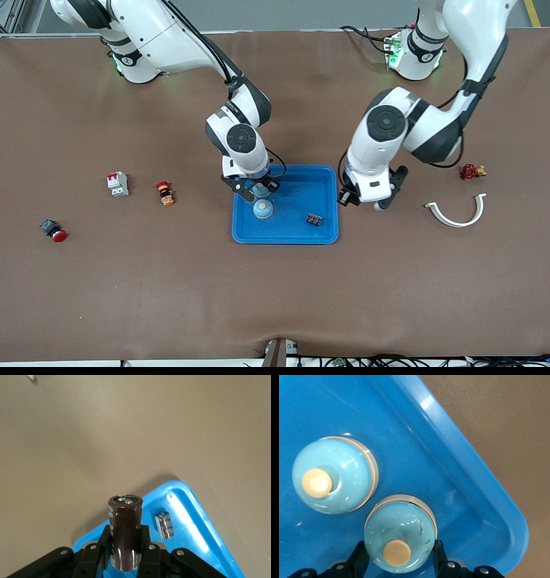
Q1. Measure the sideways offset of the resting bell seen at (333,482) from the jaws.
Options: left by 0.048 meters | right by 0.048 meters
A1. left by 0.048 meters

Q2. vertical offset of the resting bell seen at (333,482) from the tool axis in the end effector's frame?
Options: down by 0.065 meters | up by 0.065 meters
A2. up by 0.065 meters

